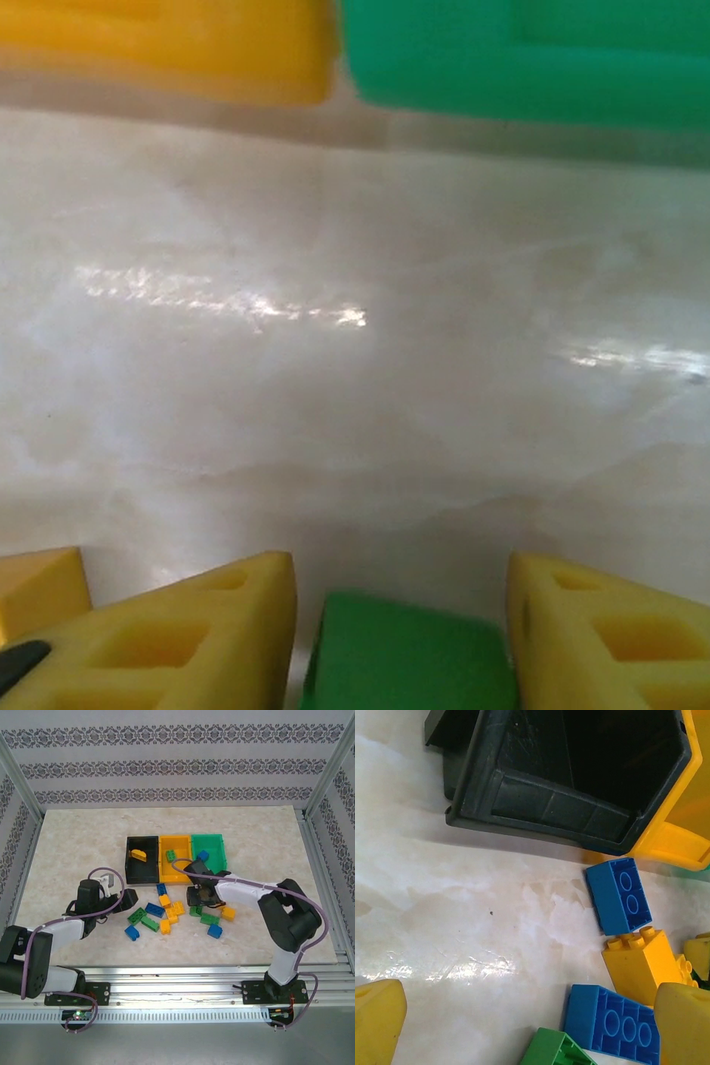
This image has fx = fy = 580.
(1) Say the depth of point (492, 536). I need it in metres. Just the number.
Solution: 0.093
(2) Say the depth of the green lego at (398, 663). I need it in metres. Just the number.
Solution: 0.077
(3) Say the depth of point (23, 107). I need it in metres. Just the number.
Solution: 0.099
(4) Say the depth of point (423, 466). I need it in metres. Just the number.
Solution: 0.094
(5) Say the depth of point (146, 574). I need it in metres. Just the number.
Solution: 0.104
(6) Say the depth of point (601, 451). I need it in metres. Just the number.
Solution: 0.089
